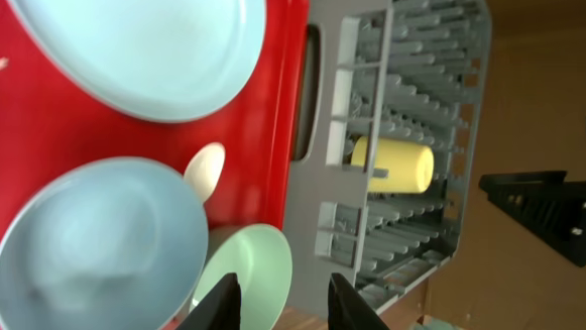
fingertip-nearest of the red tray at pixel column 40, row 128, the yellow cup = The red tray
